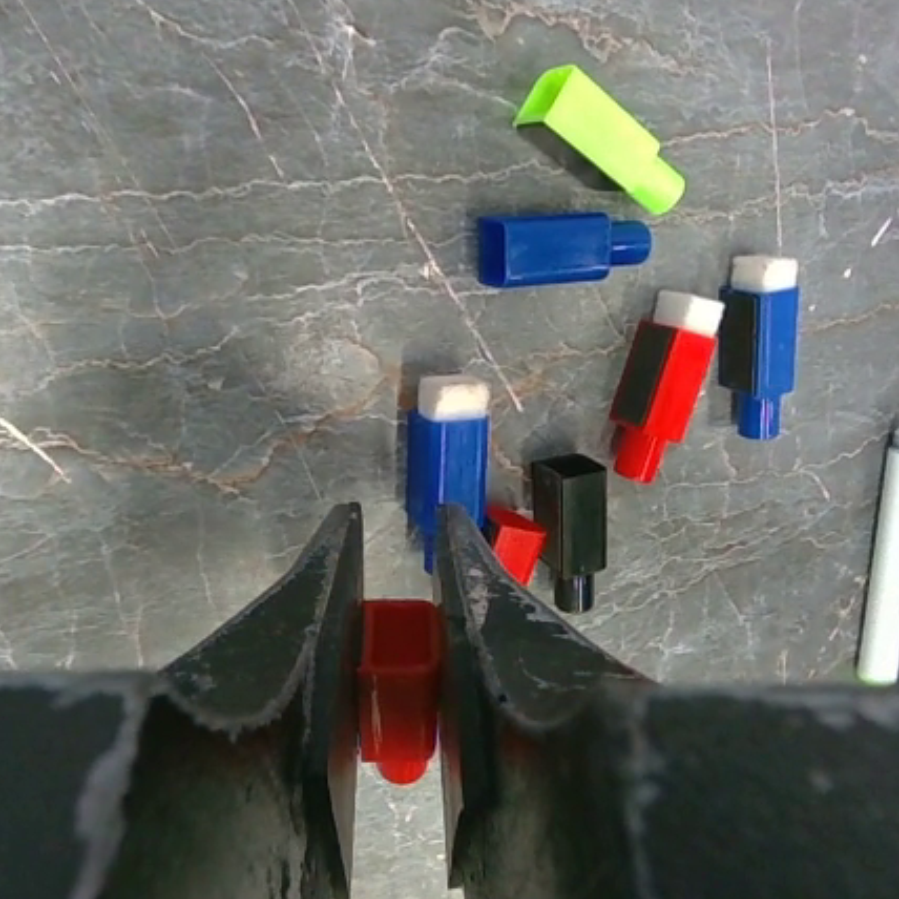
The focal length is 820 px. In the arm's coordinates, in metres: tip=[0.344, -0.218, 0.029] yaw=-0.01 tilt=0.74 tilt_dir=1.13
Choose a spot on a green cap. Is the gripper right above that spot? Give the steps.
Green cap: pixel (563, 101)
Going straight down, the gripper lands at: (370, 496)
Offset right in the image ≈ 0.032 m
Offset up in the image ≈ 0.074 m
Image right, in the arm's axes = (cos(yaw), sin(yaw)) = (cos(-0.01), sin(-0.01)) = (1.000, -0.010)
Image up, in the arm's axes = (-sin(yaw), cos(yaw)) = (0.010, 1.000)
Move = offset right × image right + offset up × image up = 0.032 × (1.000, -0.010) + 0.074 × (0.010, 1.000) = (0.033, 0.074) m
Target = tip + move = (0.344, -0.218) + (0.033, 0.074) = (0.377, -0.144) m
Distance to move = √(0.033² + 0.074²) = 0.081 m
Lined up (within 0.02 m)? 0.081 ≥ 0.02, so no
